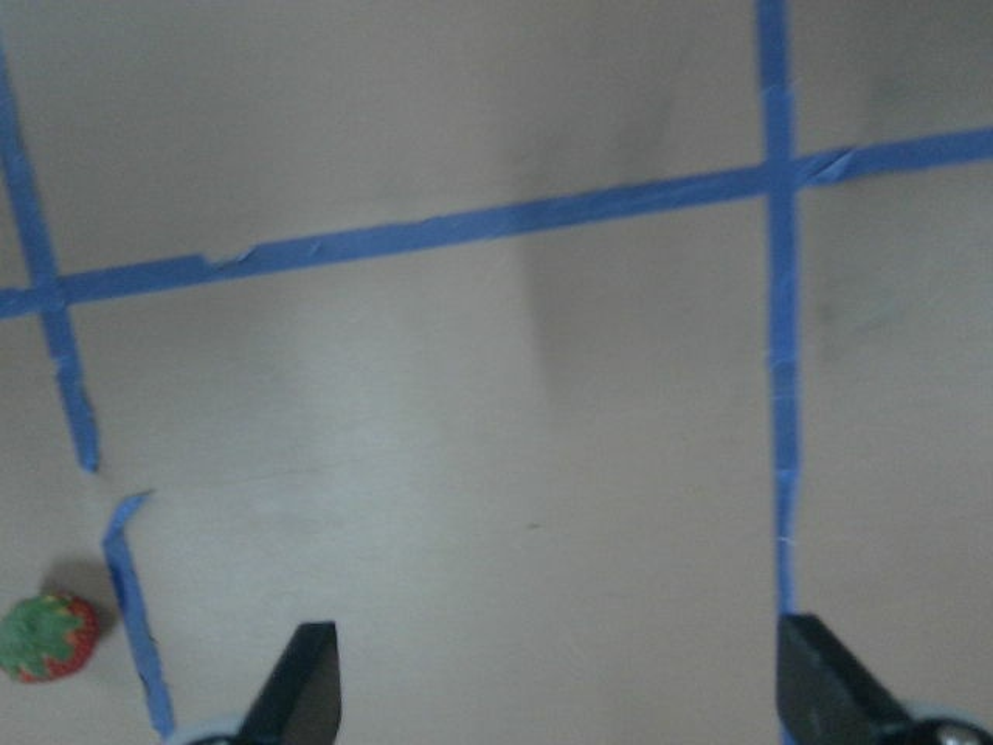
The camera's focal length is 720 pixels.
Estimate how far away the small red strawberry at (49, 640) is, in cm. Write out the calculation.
Real size ≈ 2.9 cm
Edges: (49, 593), (49, 680)
Apparent size = 680 - 593 = 87 px
Distance from the camera = focal length · real size / apparent size = 720 · 2.9 / 87 = 24.0 cm
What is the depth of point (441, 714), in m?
0.28
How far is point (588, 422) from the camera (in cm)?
25.2
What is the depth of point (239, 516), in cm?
25.8
